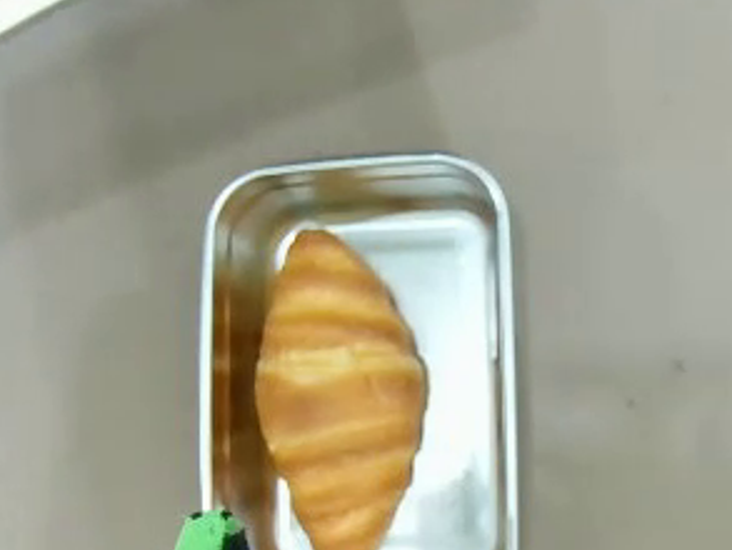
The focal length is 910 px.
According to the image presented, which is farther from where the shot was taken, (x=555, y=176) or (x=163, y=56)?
(x=163, y=56)

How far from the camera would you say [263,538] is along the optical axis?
38.7cm

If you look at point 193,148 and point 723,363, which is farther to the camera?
point 193,148

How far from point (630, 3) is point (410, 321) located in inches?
7.11

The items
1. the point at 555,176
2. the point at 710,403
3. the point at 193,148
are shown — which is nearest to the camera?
the point at 710,403

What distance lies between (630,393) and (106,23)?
0.34 metres

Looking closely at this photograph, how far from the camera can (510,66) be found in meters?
0.41

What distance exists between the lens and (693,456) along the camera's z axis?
365 millimetres

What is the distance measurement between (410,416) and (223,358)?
0.262 ft

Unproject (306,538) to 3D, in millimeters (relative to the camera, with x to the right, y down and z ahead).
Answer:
(-28, 116, 393)

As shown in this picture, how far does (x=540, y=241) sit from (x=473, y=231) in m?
0.03

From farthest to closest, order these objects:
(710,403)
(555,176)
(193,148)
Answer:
(193,148) → (555,176) → (710,403)

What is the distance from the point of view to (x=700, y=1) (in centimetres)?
39.6

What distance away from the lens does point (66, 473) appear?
0.44 m

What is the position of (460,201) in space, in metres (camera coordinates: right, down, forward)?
(0.041, -0.032, 0.399)

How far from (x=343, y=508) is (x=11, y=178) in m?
0.26

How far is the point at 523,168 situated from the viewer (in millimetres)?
405

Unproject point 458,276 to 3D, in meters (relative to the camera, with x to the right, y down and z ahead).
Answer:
(0.040, 0.000, 0.399)

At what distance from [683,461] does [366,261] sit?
16.5 centimetres

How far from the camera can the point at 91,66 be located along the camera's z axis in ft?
1.56

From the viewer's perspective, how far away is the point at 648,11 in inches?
15.81

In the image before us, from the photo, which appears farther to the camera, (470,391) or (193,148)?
(193,148)

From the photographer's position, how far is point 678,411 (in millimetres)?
370
